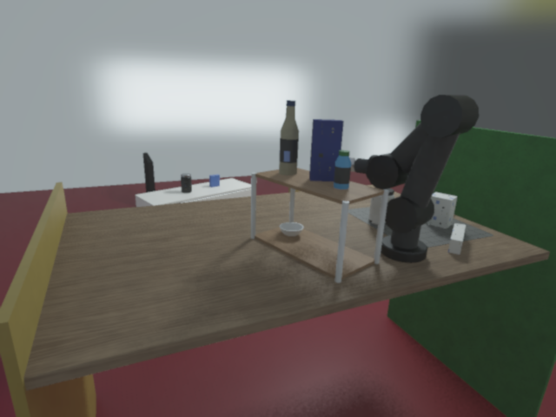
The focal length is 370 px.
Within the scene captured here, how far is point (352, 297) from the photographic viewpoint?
36.61 inches

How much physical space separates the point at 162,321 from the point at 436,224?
1.09 meters

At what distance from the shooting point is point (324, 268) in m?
1.05

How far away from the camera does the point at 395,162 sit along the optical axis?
110.1 centimetres

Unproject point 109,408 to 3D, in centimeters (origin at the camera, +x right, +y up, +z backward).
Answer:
(-76.5, -91.1, -167.4)

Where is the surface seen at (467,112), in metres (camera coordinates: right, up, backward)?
(0.488, 0.247, -0.947)

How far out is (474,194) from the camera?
68.57 inches

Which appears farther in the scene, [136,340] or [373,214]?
[373,214]

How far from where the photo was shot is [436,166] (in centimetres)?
102.6

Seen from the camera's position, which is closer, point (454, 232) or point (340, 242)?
point (340, 242)

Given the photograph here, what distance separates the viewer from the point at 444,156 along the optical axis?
101.5 centimetres

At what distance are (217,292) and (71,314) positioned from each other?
32.8cm

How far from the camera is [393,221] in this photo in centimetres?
112.0

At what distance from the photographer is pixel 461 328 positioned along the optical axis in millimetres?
1889

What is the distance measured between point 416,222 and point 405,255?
0.11 metres

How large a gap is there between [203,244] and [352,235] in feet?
1.71

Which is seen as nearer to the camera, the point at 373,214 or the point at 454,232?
the point at 454,232

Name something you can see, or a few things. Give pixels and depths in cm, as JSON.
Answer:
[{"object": "box", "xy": [325, 148], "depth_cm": 109.3}, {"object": "bowl", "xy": [292, 228], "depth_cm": 130.8}, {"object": "bottle", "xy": [342, 170], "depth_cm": 102.7}]
